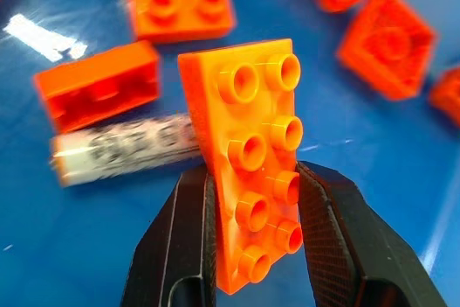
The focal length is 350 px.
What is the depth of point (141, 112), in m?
0.114
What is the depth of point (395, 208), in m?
0.143
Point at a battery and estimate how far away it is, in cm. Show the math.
Location: (94, 154)
Edge pixels: (118, 123), (129, 172)
Apparent span = √((129 - 118)² + (172 - 123)²) = 50 px
Actual span ≈ 1.5 cm
Distance from the camera = focal length · actual span / apparent span = 350 · 1.5 / 50 = 10.5 cm
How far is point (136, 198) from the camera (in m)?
0.110
